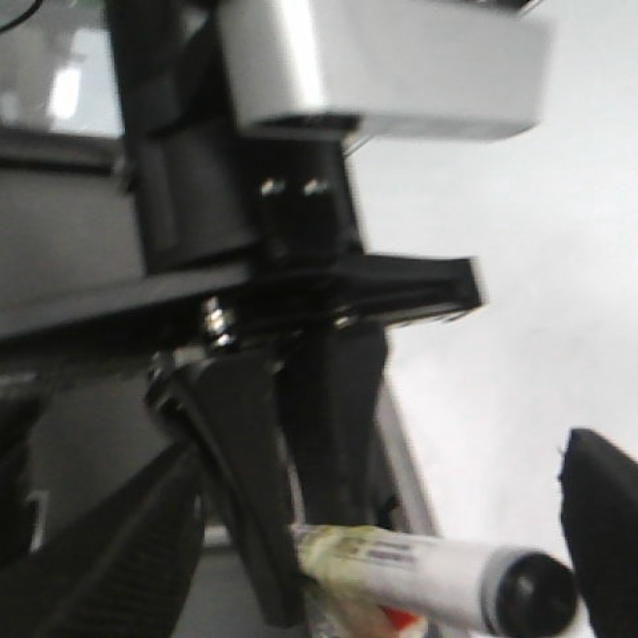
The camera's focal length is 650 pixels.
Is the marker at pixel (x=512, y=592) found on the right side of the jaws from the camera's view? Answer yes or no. Yes.
